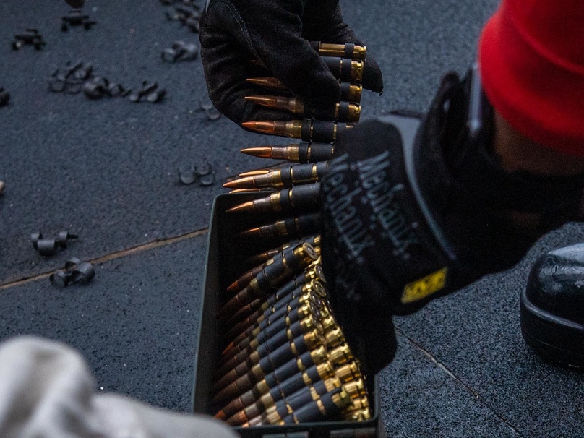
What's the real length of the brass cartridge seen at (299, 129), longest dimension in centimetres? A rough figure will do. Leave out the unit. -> 7
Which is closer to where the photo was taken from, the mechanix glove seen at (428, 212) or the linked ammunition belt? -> mechanix glove
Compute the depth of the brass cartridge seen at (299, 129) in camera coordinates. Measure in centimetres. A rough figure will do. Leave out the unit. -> 84
